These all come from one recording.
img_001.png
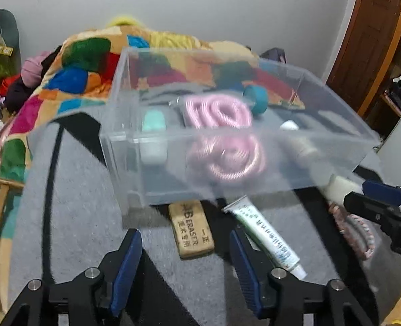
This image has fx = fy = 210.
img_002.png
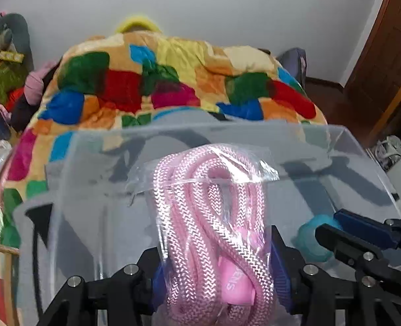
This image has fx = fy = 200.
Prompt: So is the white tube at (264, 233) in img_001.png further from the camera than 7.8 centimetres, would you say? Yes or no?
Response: yes

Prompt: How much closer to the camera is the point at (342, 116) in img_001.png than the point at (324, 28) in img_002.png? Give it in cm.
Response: 109.8 centimetres

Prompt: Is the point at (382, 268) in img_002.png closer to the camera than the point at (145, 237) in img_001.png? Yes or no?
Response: yes

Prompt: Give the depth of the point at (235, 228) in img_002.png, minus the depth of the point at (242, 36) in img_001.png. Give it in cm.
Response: -144.3 centimetres

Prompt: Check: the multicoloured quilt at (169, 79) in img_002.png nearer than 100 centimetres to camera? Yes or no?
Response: yes

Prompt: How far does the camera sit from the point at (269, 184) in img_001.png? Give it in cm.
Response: 16.7 centimetres

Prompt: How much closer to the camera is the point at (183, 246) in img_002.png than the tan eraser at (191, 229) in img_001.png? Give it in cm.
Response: 4.3 centimetres

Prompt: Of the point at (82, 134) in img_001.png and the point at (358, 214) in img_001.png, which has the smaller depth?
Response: the point at (358, 214) in img_001.png

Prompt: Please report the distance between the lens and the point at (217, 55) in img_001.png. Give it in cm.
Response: 21.9 centimetres

